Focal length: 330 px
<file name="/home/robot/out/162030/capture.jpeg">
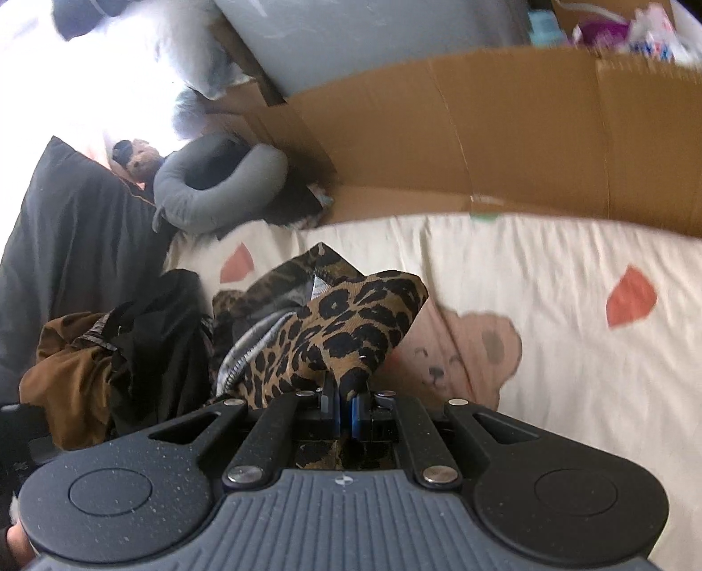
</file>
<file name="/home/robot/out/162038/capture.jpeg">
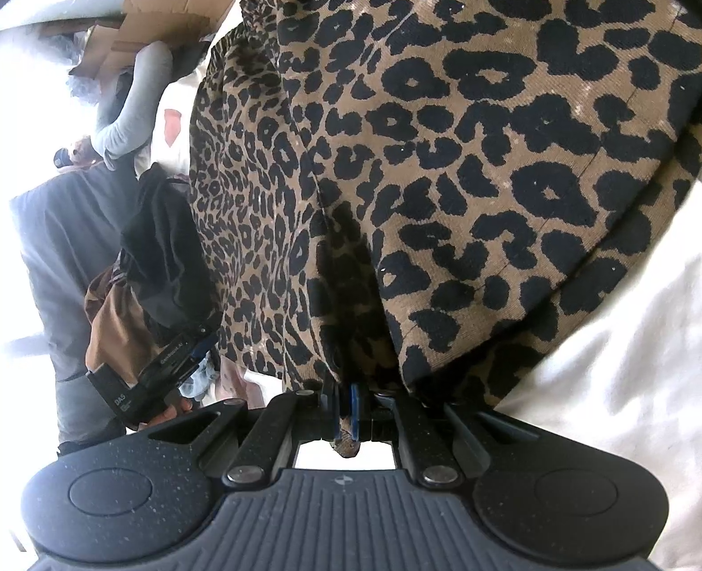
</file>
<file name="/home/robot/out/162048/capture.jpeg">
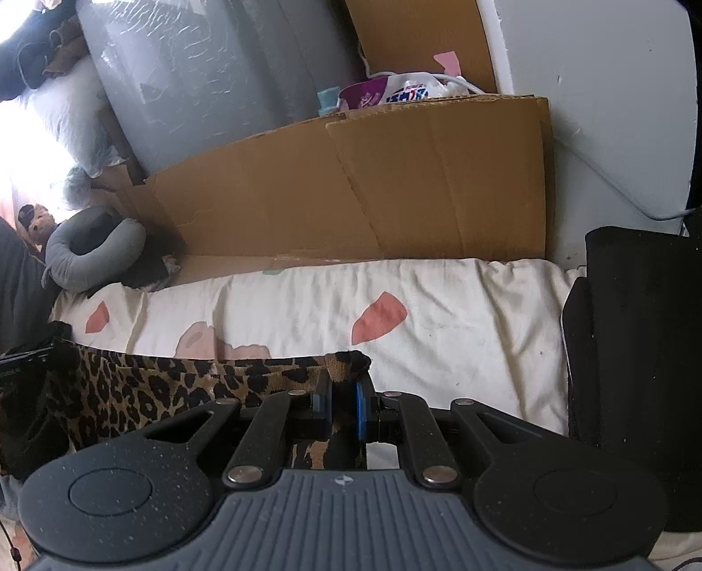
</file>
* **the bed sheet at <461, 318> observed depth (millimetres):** 331
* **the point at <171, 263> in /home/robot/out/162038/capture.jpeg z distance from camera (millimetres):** 401
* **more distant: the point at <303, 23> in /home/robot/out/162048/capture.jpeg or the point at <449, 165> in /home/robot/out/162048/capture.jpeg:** point at <303, 23> in /home/robot/out/162048/capture.jpeg
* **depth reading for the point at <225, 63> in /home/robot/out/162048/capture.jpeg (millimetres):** 409
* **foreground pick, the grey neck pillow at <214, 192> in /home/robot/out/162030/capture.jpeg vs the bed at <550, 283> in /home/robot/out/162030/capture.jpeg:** bed
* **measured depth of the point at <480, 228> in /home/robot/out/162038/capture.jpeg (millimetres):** 110
